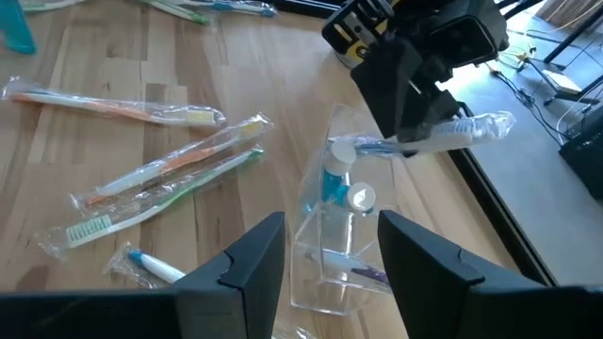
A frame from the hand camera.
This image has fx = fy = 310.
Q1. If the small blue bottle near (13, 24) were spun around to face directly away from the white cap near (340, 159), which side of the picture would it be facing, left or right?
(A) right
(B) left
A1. B

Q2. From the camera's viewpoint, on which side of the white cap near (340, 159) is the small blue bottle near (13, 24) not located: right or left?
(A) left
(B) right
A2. B

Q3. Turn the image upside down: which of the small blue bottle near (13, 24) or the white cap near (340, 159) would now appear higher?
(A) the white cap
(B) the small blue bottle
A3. A

